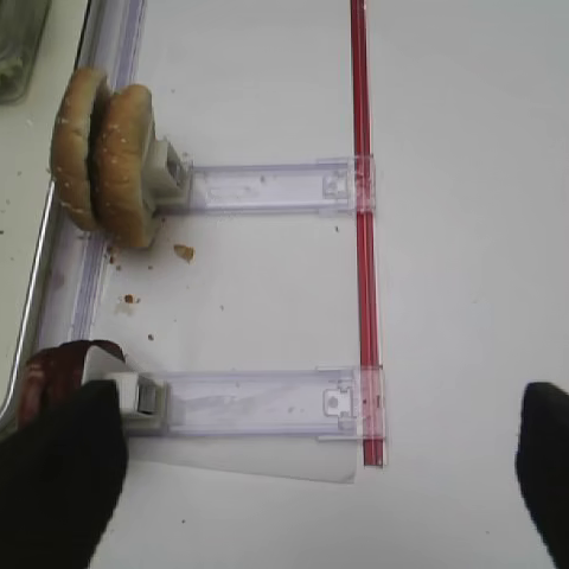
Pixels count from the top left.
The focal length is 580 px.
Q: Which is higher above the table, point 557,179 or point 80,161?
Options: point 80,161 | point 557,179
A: point 80,161
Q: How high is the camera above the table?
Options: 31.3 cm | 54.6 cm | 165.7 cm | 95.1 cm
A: 31.3 cm
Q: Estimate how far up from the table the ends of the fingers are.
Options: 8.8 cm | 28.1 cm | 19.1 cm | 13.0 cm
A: 19.1 cm
